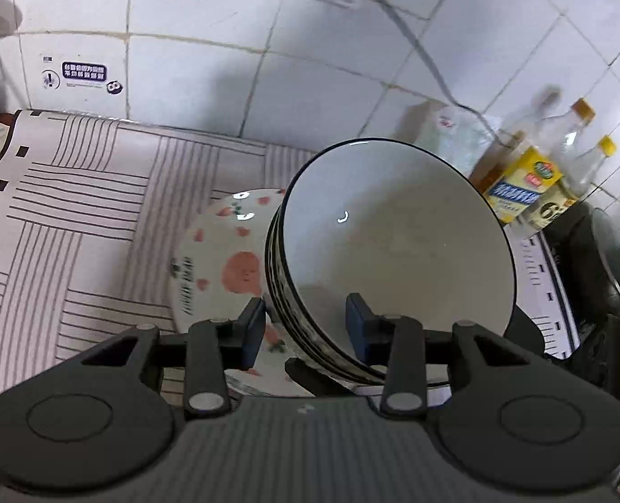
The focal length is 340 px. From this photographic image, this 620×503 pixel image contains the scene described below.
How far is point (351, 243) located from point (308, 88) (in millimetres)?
250

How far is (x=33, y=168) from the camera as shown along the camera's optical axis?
0.281 m

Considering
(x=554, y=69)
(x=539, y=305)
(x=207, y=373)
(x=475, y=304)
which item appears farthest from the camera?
(x=539, y=305)

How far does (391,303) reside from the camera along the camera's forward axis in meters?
0.179

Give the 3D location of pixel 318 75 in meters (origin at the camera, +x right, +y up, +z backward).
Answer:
(0.010, 0.195, -0.338)

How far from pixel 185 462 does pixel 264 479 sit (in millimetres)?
14

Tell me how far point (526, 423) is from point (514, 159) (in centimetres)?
47.0

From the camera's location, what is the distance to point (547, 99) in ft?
1.169

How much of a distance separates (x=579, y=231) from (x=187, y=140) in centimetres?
73.0

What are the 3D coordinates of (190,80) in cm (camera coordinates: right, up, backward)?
(-13.2, 18.9, -32.4)

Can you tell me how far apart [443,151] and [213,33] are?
30.1 centimetres

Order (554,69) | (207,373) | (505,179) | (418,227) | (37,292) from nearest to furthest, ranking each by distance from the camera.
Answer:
(207,373)
(418,227)
(37,292)
(554,69)
(505,179)

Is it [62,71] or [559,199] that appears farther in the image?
[559,199]

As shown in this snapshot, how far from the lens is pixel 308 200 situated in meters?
0.167

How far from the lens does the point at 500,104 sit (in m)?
0.373

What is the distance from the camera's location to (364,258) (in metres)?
0.183

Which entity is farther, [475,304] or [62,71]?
[62,71]

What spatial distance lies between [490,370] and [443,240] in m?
0.120

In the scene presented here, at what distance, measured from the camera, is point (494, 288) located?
0.523 ft

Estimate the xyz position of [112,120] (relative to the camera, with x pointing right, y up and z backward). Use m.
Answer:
(-0.246, 0.161, -0.346)

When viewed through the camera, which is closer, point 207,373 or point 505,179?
point 207,373

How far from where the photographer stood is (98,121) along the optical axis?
1.098ft

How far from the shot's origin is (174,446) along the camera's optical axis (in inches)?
1.92
